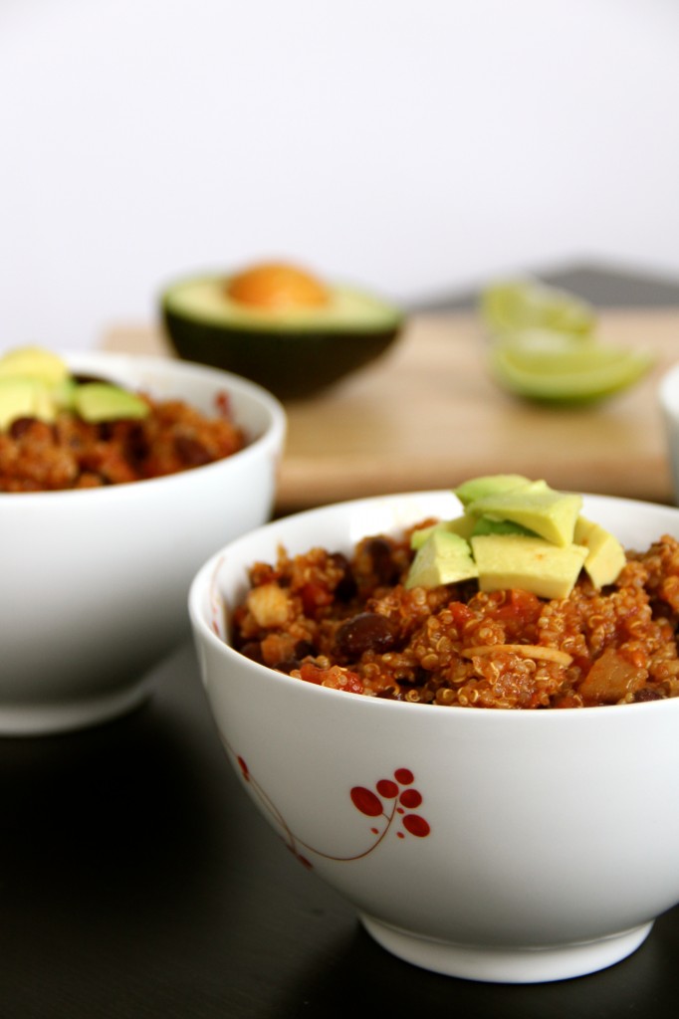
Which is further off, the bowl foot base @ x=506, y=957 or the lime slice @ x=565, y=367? lime slice
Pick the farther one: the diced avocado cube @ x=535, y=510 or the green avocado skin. green avocado skin
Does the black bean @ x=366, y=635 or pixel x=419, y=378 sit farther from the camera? pixel x=419, y=378
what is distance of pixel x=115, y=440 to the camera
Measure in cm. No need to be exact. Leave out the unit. 58
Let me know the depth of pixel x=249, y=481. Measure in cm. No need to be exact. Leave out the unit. 55
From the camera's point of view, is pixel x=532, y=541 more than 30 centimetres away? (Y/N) Y
